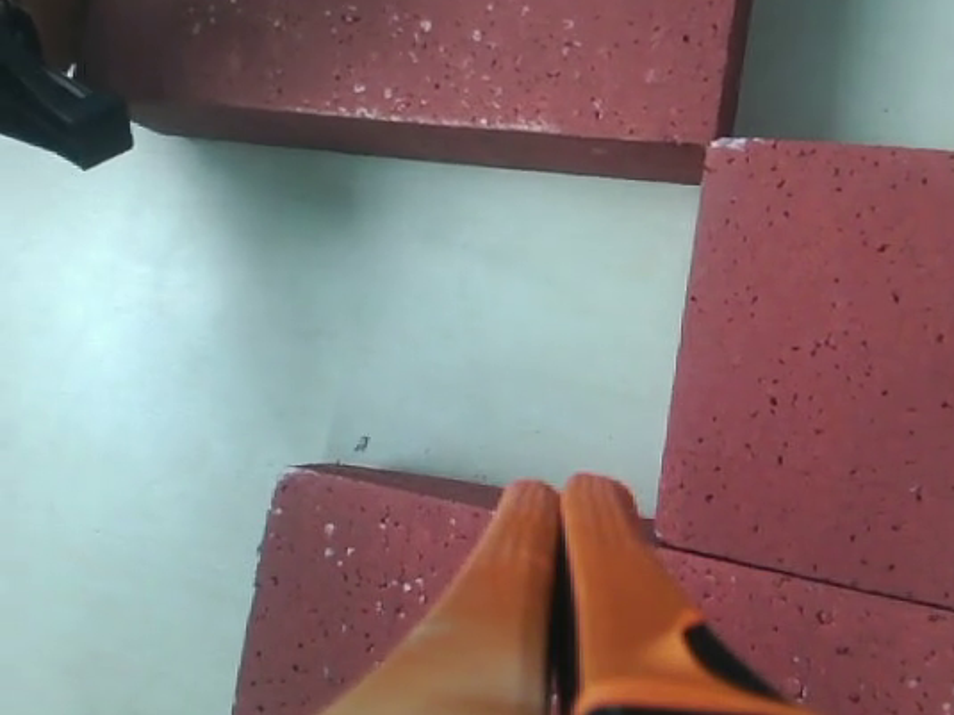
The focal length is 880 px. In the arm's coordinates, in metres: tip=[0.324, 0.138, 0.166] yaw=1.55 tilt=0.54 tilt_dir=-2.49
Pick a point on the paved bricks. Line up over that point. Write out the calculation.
Paved bricks: at (910, 386)
Spot straight below the gripper: (723, 451)
Gap right in the image ≈ 0.050 m
Gap up in the image ≈ 0.020 m
Image right, in the arm's axes = (cos(yaw), sin(yaw)) = (cos(1.55), sin(1.55)) = (0.021, 1.000)
Image up, in the arm's axes = (-sin(yaw), cos(yaw)) = (-1.000, 0.021)
Move = gap right × image right + gap up × image up = 0.050 × (0.021, 1.000) + 0.020 × (-1.000, 0.021) = (-0.019, 0.050) m
Target = tip + move = (0.324, 0.138) + (-0.019, 0.050) = (0.305, 0.188) m
Length of the move = √((-0.019)² + 0.050²) = 0.053 m
Lined up already (within 0.02 m)? 0.053 ≥ 0.02, so no
